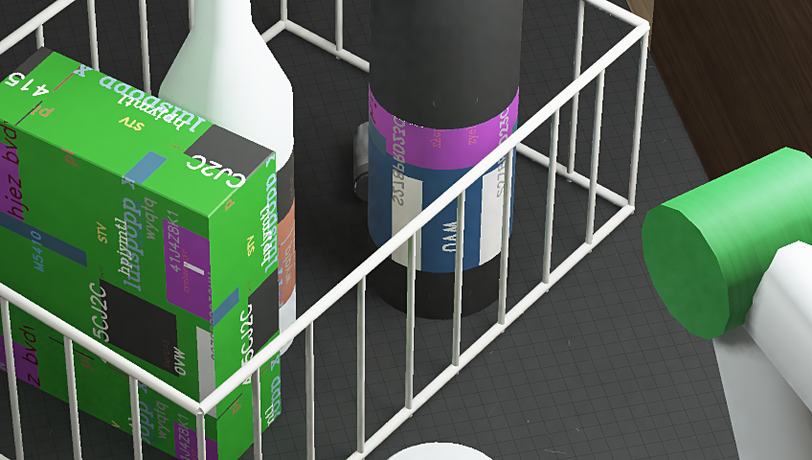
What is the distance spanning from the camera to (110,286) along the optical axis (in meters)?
1.819

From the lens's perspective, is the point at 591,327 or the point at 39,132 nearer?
the point at 39,132

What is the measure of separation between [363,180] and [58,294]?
0.256 m

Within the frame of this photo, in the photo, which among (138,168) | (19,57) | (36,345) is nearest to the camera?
(138,168)

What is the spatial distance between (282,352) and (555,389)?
0.165 m

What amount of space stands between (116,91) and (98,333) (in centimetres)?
14.7

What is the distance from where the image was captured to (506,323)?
1.960 m

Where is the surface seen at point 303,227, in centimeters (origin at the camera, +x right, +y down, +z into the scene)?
(-6.4, -0.2, 202.7)

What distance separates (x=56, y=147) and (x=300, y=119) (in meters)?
0.355

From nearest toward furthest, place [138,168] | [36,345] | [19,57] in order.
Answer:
[138,168], [36,345], [19,57]

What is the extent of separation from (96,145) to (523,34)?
0.474 meters

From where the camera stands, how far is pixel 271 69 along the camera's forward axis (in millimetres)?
1814

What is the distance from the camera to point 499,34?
182.9 cm

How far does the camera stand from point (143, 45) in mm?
2037

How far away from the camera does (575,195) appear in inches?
80.79

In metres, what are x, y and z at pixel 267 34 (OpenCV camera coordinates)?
(-0.092, -0.130, 2.151)

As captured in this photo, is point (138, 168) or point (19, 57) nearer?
point (138, 168)

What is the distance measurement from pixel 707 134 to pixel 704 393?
31.09 inches

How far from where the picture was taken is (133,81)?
6.974 ft

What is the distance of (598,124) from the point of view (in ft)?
6.366

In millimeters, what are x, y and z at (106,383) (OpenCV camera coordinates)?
(-173, 89, 1879)

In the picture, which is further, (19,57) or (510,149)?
(19,57)

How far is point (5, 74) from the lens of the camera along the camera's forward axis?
213.0 centimetres
